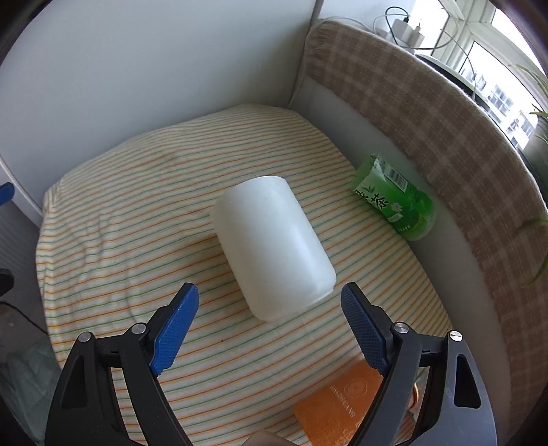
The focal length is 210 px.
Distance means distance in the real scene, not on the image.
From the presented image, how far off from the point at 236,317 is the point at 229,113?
0.313m

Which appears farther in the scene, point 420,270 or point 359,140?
point 359,140

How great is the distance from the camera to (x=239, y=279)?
6.00 inches

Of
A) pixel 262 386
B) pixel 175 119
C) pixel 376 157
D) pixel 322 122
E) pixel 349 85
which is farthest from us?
pixel 322 122

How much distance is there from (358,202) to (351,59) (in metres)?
0.228

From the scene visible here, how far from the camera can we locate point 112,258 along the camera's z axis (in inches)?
6.57

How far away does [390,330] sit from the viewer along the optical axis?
6.7cm

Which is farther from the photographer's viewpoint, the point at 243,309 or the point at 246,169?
the point at 246,169

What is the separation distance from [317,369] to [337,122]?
35.9 cm

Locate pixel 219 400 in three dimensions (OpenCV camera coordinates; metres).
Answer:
(-0.042, 0.143, 0.128)

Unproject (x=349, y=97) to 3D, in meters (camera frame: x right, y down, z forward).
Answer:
(0.127, -0.208, 0.274)

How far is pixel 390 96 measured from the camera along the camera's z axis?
0.693ft

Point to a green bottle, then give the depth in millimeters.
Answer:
(394, 202), 216 millimeters

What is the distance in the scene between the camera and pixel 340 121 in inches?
12.32

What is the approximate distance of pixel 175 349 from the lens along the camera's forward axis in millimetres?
74

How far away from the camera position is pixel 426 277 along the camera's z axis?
21.9 centimetres

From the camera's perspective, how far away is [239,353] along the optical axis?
152 mm

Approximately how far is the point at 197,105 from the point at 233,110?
6.8 centimetres
